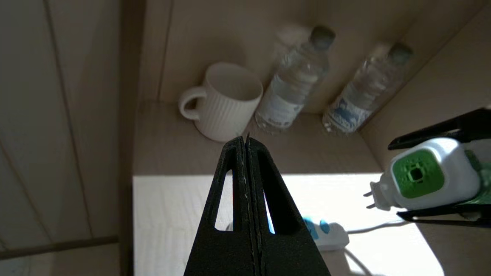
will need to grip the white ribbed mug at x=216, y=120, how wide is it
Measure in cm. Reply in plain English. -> The width across the white ribbed mug at x=216, y=120 works out to 12.4cm.
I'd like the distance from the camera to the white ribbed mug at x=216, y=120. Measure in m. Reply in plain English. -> The distance from the camera to the white ribbed mug at x=216, y=120 is 0.423m.
